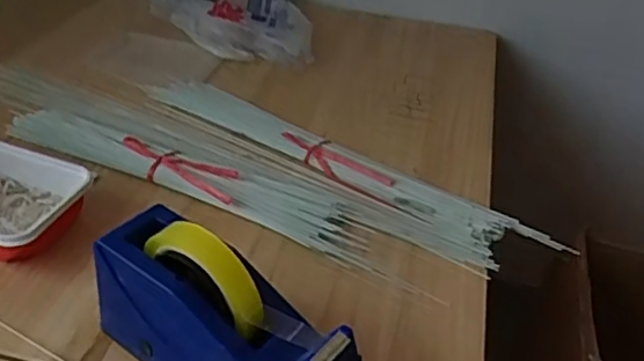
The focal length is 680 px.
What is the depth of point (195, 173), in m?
0.697
